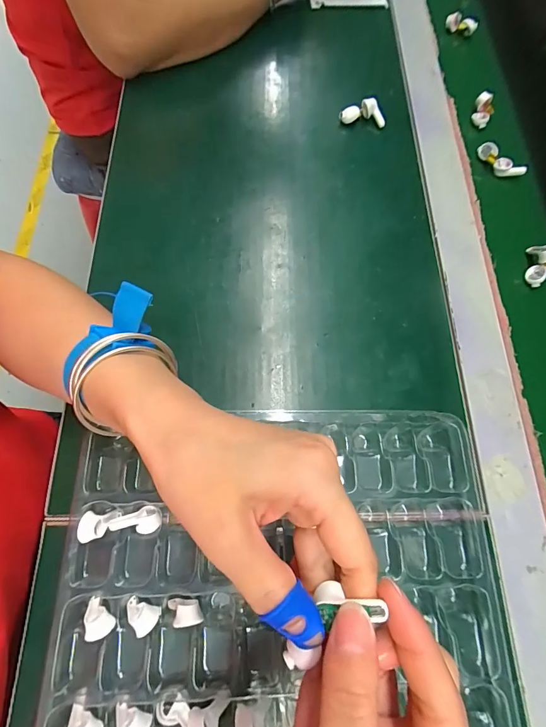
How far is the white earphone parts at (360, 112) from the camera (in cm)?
37.0
